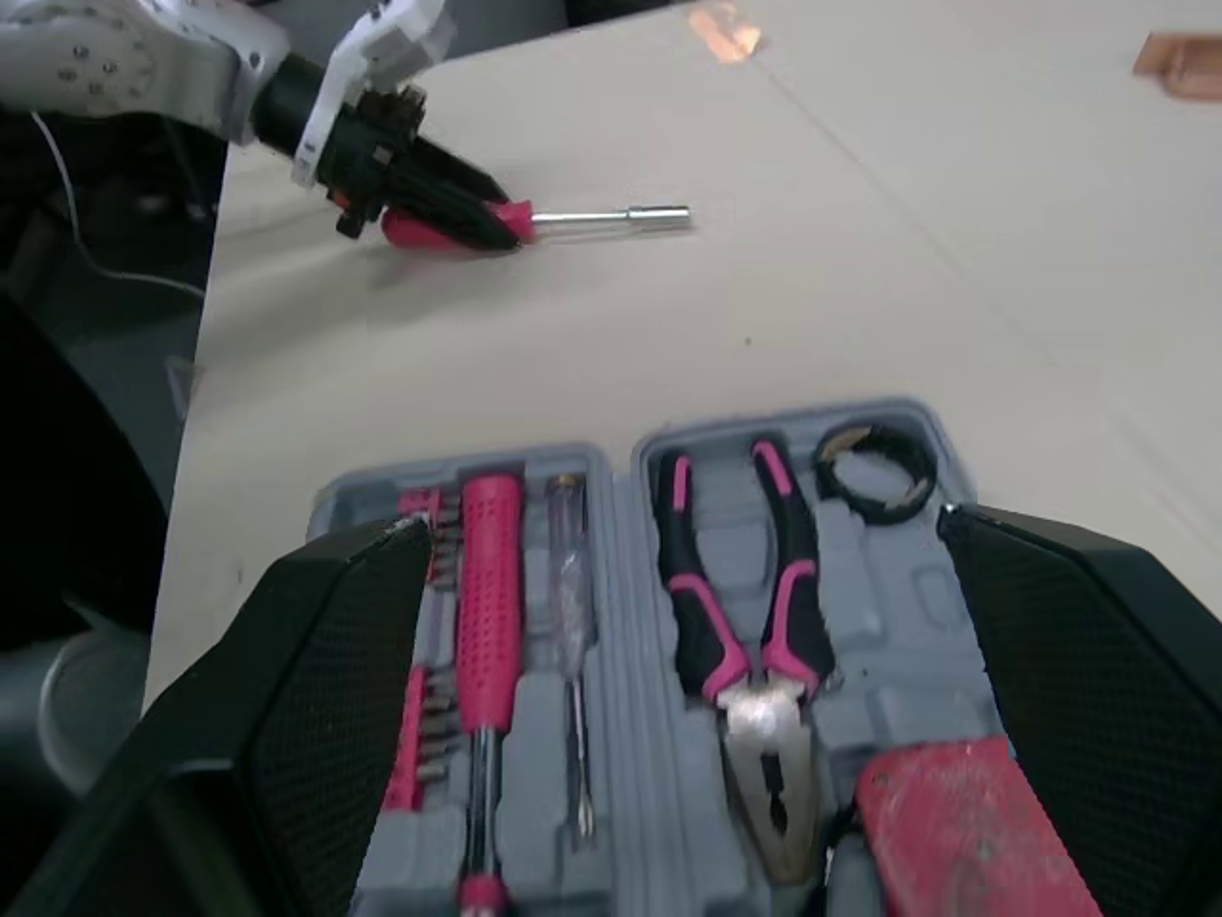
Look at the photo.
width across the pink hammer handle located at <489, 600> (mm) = 22
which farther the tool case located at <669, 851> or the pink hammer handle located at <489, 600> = pink hammer handle
